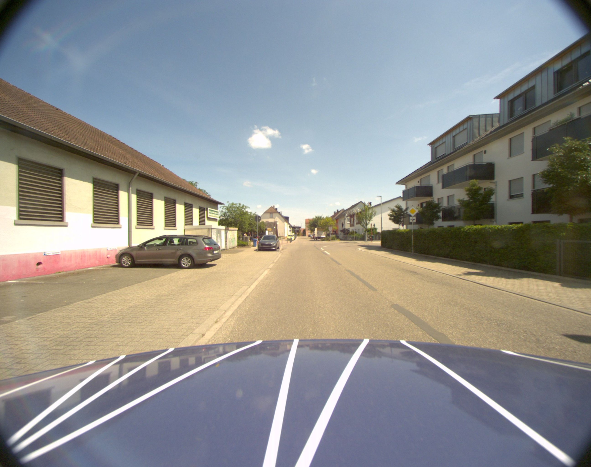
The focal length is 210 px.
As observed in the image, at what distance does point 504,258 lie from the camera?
8.83 m

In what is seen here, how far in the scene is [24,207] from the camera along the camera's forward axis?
6.97 m

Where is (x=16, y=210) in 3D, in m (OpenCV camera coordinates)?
(-9.10, -0.82, 6.73)

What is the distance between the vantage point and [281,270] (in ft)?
31.7

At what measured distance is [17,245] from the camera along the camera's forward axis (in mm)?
6753

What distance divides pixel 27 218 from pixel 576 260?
18.5 m

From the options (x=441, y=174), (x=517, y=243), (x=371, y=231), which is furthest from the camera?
(x=371, y=231)

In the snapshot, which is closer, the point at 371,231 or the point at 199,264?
the point at 199,264

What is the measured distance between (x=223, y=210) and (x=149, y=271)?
21469mm

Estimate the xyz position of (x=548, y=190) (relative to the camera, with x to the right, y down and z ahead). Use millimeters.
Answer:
(9320, -1654, 7675)

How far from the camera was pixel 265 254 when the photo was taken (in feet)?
55.5

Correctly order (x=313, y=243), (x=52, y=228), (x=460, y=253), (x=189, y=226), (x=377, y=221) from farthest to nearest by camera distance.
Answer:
(x=377, y=221) → (x=313, y=243) → (x=189, y=226) → (x=460, y=253) → (x=52, y=228)

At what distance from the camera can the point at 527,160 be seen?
12.5 metres

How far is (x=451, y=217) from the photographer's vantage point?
54.4 ft

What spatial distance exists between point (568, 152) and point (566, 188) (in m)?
1.40

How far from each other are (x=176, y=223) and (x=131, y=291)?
10.5 m

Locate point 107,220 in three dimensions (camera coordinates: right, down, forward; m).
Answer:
(-9.16, -0.73, 10.03)

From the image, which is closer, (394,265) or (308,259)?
(394,265)

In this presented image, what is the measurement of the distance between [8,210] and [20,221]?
0.46 m

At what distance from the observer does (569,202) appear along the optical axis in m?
7.25

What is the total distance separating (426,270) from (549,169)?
5.47 meters

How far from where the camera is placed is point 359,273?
26.8ft

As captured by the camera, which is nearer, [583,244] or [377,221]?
[583,244]
